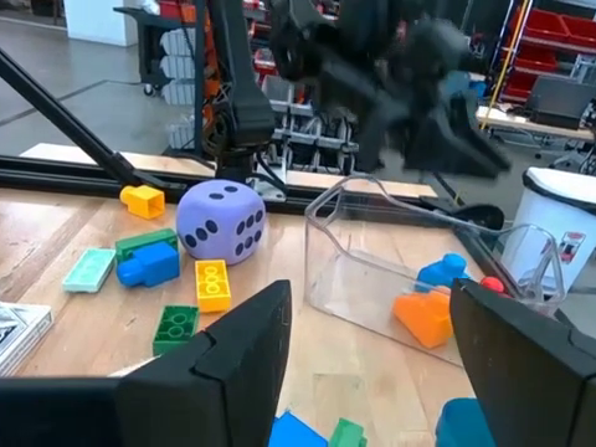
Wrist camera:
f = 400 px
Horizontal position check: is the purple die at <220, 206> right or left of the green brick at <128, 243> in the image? right
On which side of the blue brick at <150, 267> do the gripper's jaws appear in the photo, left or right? right
